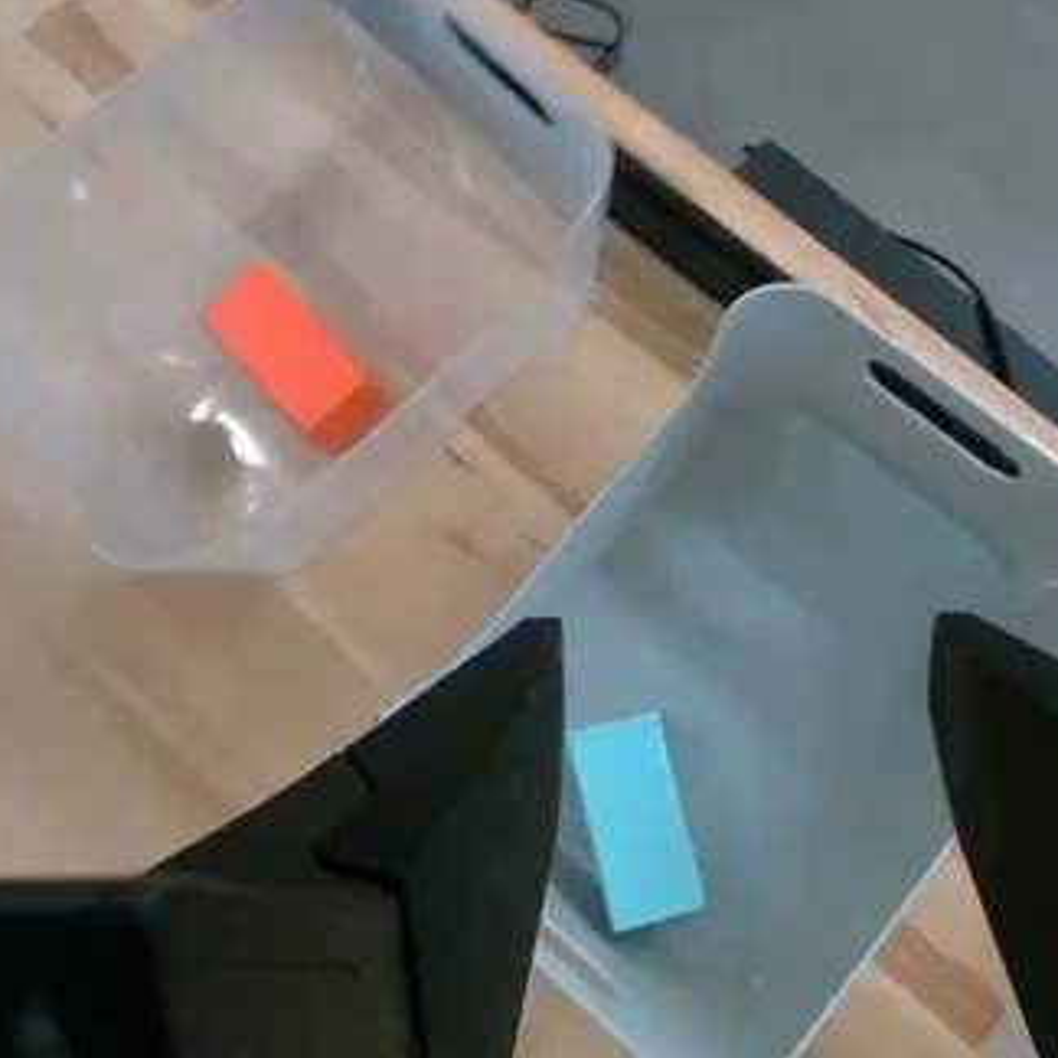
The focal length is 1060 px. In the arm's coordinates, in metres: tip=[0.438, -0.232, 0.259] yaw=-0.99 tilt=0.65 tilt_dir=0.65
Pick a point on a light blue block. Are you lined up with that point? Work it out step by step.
Light blue block: at (631, 817)
Going straight down, the gripper lands at: (732, 753)
Error right in the picture ≈ -0.033 m
Error up in the picture ≈ -0.020 m
Picture right, in the arm's axes = (cos(yaw), sin(yaw)) = (cos(-0.99), sin(-0.99)) = (0.549, -0.836)
Picture up, in the arm's axes = (-sin(yaw), cos(yaw)) = (0.836, 0.549)
Move = error right × picture right + error up × picture up = -0.033 × (0.549, -0.836) + (-0.020) × (0.836, 0.549) = (-0.035, 0.017) m
Goal = tip + move = (0.438, -0.232) + (-0.035, 0.017) = (0.403, -0.215) m
Length of the move = √((-0.035)² + 0.017²) = 0.039 m
Lined up (within 0.02 m)? 0.039 ≥ 0.02, so no
